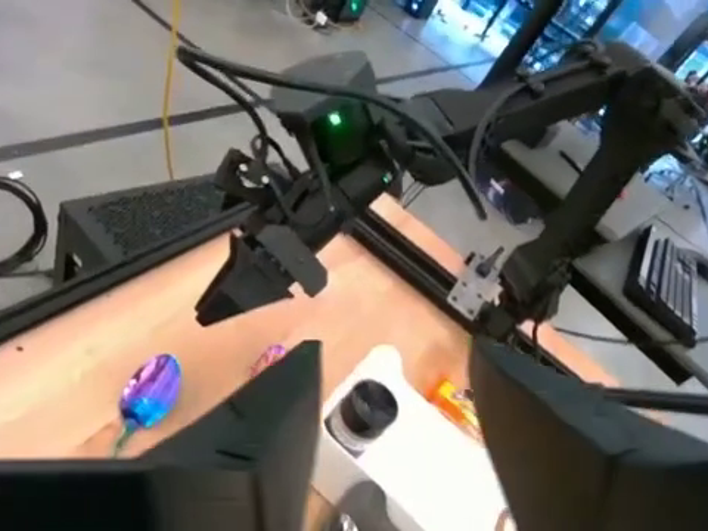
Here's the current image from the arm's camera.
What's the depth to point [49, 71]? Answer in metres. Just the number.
2.151
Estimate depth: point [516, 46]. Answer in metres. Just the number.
1.021
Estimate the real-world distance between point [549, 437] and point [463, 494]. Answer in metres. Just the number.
0.493
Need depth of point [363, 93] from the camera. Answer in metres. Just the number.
0.341
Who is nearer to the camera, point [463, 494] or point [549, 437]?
point [549, 437]
